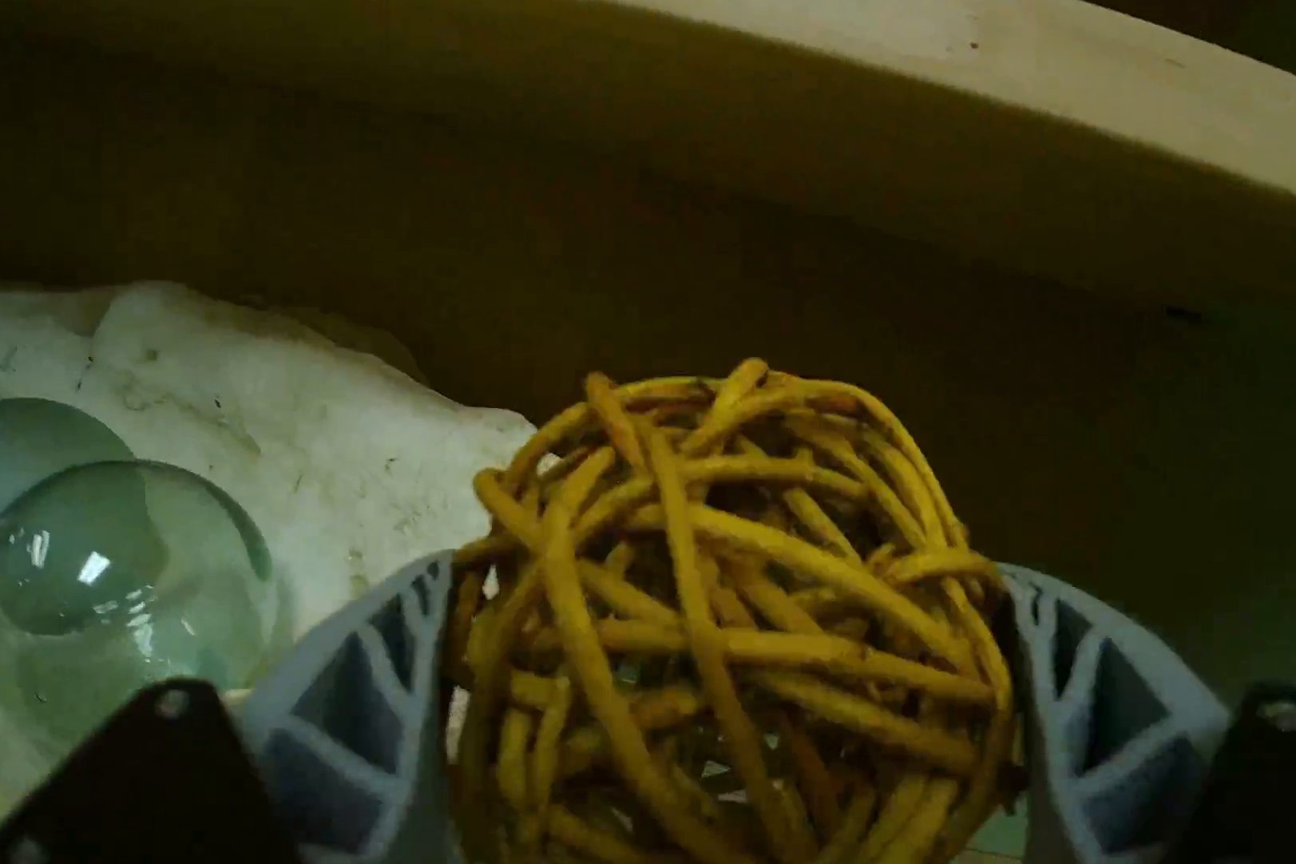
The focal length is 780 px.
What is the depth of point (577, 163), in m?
0.447
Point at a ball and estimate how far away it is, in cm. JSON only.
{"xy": [727, 663], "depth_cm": 8.2}
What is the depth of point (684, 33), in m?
0.181
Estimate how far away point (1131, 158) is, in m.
0.179
